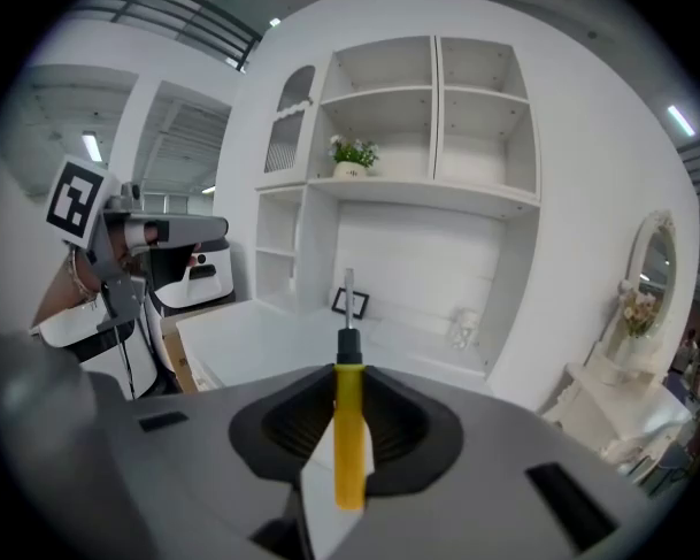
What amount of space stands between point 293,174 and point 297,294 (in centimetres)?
43.8

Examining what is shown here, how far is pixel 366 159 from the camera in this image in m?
0.53

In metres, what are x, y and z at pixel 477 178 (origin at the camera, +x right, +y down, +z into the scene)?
(0.470, -0.376, 0.499)

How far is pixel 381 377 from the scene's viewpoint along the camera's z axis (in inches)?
3.44

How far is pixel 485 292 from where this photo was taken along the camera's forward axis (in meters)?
0.56

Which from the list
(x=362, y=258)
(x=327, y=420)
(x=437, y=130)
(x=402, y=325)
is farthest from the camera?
(x=362, y=258)

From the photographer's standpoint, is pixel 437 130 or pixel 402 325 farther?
pixel 402 325

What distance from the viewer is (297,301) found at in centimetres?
64.3

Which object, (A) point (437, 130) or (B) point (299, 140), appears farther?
(B) point (299, 140)

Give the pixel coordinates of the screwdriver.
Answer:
(348, 445)

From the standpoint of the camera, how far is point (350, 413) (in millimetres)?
95

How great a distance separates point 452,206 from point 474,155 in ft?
0.81

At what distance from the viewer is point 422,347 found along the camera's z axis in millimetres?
546

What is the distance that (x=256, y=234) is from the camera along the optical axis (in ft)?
2.27

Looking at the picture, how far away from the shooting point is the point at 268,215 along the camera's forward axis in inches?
28.29

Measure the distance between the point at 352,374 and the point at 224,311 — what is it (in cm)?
73.6

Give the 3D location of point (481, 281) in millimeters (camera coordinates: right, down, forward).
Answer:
(498, 4, 564)

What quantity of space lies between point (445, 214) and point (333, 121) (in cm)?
57.4
